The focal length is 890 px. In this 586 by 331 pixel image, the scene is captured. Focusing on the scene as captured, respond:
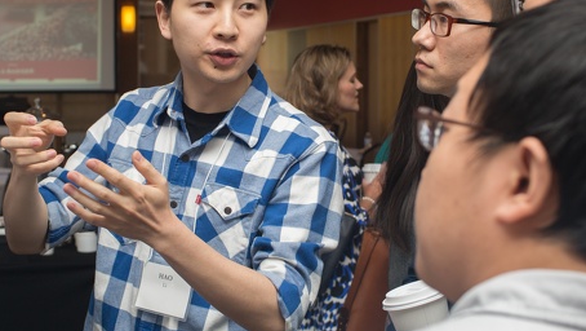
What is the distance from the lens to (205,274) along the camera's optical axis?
126 centimetres

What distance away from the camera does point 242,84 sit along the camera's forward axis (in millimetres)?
1608

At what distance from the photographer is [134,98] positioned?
5.63ft

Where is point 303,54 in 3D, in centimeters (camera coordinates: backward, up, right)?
(-462, 58, 6)

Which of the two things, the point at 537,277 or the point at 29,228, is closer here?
the point at 537,277

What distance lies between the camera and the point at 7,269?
9.55ft

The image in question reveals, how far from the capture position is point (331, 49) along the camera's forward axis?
14.8 feet

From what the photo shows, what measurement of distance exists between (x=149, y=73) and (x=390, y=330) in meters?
11.8

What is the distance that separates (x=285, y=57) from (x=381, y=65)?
11.0 feet

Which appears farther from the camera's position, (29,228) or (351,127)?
(351,127)

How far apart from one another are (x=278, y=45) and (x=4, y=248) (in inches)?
358

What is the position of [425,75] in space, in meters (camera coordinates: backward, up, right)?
(-1.60, 0.16, 0.24)

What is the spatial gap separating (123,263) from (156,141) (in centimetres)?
23

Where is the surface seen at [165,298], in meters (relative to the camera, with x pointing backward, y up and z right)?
(-1.46, -0.22, -0.21)

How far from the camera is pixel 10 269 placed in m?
2.91

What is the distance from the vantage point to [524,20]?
70 cm

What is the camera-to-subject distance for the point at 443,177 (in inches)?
28.8

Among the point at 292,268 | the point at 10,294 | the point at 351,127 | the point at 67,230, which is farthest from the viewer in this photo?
the point at 351,127

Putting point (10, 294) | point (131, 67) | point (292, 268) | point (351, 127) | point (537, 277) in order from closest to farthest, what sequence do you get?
point (537, 277)
point (292, 268)
point (10, 294)
point (351, 127)
point (131, 67)

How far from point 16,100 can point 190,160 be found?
389 inches

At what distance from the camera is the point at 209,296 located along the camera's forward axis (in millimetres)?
1295

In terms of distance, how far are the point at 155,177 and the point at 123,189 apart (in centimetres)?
4

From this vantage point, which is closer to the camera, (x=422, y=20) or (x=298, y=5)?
(x=422, y=20)
